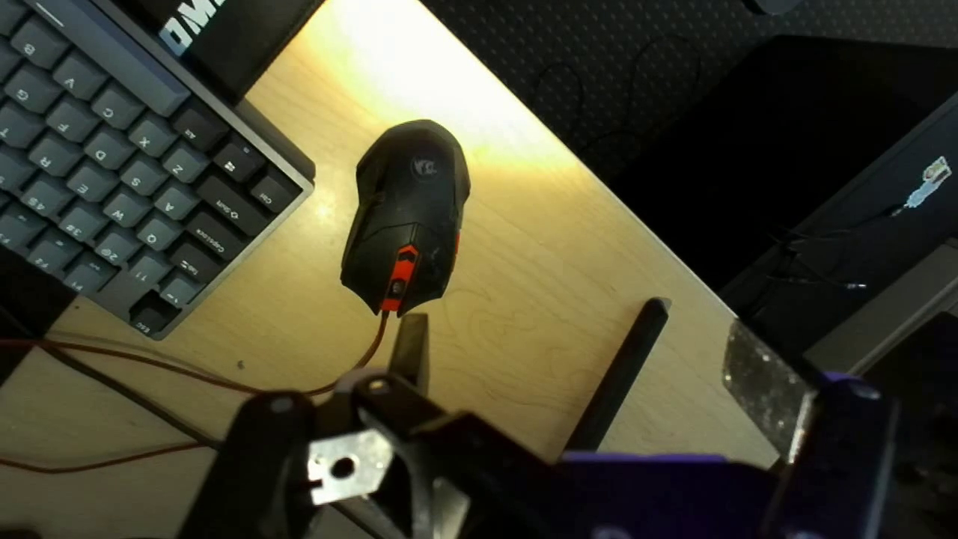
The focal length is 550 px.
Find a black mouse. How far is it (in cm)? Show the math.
Pixel: (407, 213)
Opposite edges: (392, 311), (422, 120)
Span in the image = sqrt((422 - 392)**2 + (311 - 120)**2) = 193 px
Actual span ~ 11.8 cm
Depth = focal length * actual span / span in the image = 550 * 11.8 / 193 = 33.6 cm
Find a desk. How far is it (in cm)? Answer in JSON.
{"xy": [539, 261], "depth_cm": 38.8}
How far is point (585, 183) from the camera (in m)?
0.371
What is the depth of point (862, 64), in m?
0.922
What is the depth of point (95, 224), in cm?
27.8
